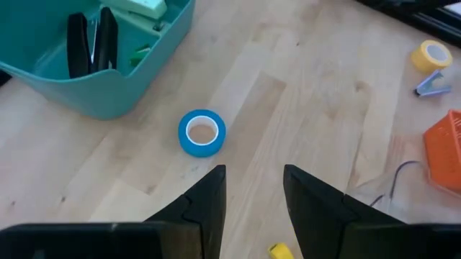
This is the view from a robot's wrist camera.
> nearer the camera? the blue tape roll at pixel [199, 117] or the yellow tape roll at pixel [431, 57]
It looks like the blue tape roll is nearer.
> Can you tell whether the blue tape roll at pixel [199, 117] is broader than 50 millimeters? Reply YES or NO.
YES
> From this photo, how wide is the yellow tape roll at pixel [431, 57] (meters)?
0.064 meters or so.
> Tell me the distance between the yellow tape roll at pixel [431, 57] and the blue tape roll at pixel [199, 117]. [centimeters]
I get 44.5 centimeters.
